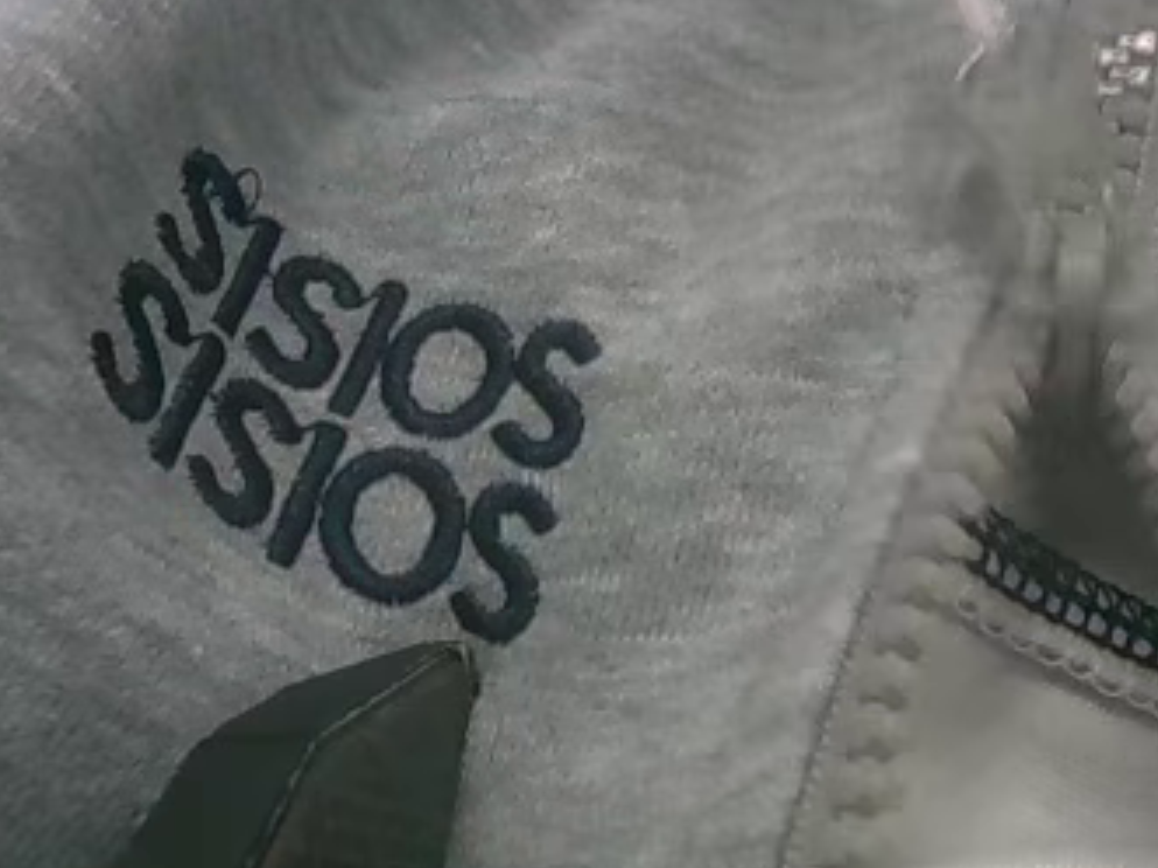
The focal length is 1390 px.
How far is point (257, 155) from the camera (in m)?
0.109
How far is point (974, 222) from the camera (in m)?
0.112
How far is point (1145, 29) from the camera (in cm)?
12.2
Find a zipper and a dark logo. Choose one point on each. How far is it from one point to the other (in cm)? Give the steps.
Zipper: at (1079, 271), depth ~ 10.8 cm
Dark logo: at (355, 428), depth ~ 10.5 cm
Offset in the image plane ~ 5.7 cm
Depth offset = 10.8 - 10.5 = 0.3 cm
Distance = sqrt(offset in the image plane**2 + depth offset**2) = sqrt(5.7**2 + 0.3**2) = 5.7 cm
